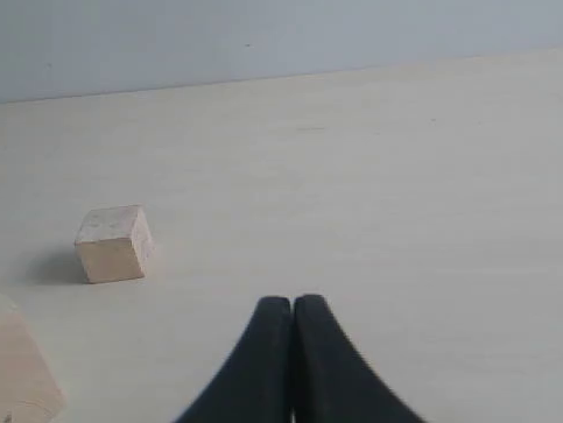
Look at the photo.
Operator: Give the depth of the spot at pixel x=490, y=26 relative to the camera. Use cm.
Robot: 64.2 centimeters
Operator: Seen from the camera, which is farther off, the spot at pixel x=546, y=211 or the spot at pixel x=174, y=44?
Robot: the spot at pixel x=174, y=44
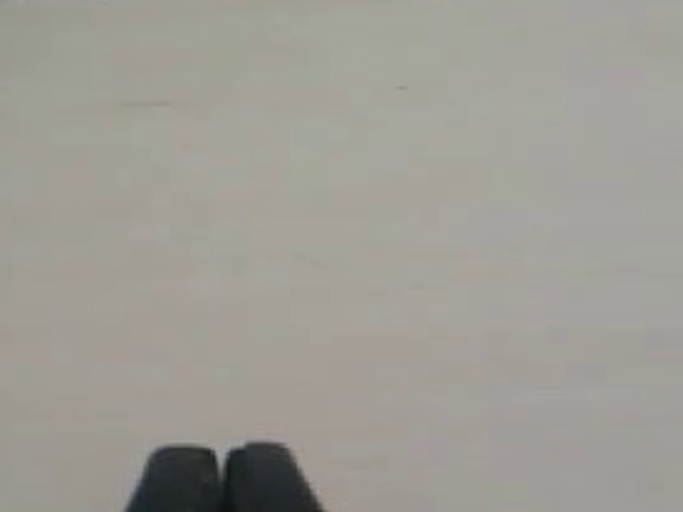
Operator: Give the depth of the spot at pixel x=449, y=43 relative to the camera. Use cm.
Robot: 61.9 centimeters
Operator: Seen from the camera, which is farther off, the spot at pixel x=110, y=505 or the spot at pixel x=471, y=144?
Robot: the spot at pixel x=471, y=144
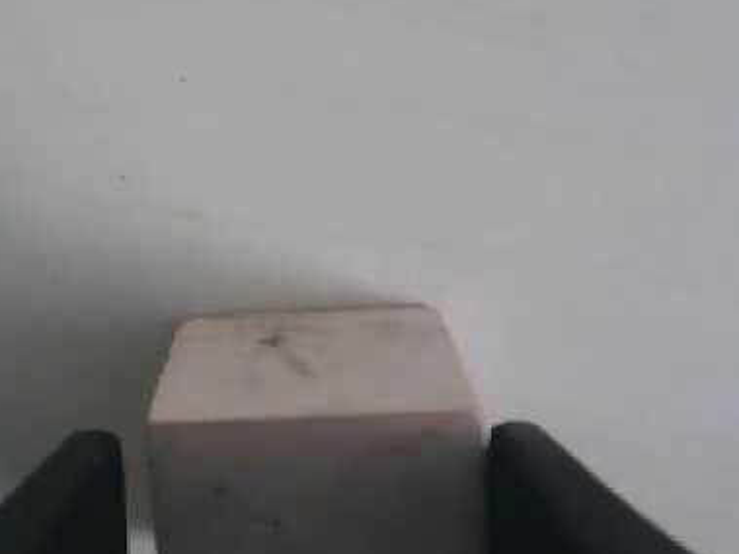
Operator: Give the depth of the spot at pixel x=422, y=455 relative to the camera. Use cm.
Robot: 11.6 centimeters
Operator: Seen from the camera, which is farther off, the spot at pixel x=307, y=428 or the spot at pixel x=461, y=170?
Robot: the spot at pixel x=461, y=170
